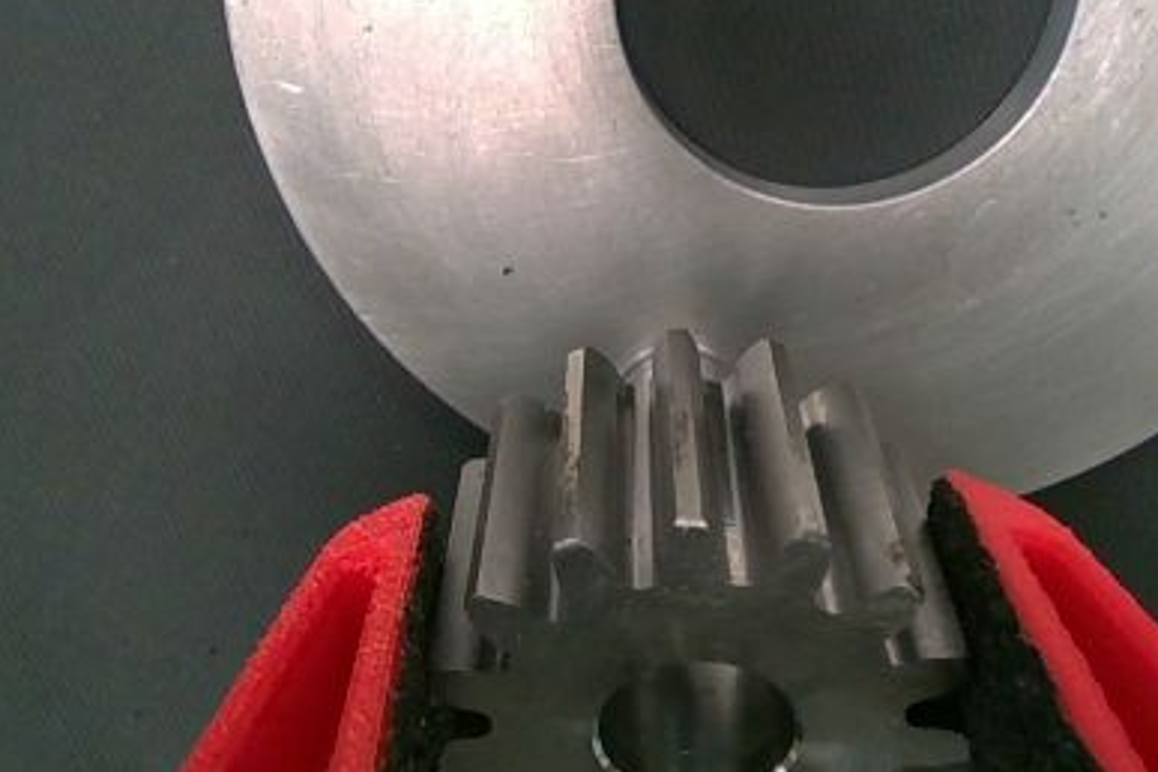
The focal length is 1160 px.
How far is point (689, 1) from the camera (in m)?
0.130
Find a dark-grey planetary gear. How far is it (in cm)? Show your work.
Location: (698, 617)
Edge pixels: (436, 622), (951, 608)
Size in the image = √((951 - 436)² + (622 - 608)²) = 515 px
Actual size ≈ 3.9 cm
Distance from the camera = focal length × actual size / size in the image = 1160 × 3.9 / 515 = 8.8 cm
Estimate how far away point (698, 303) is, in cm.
13.6
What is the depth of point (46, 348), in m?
0.149
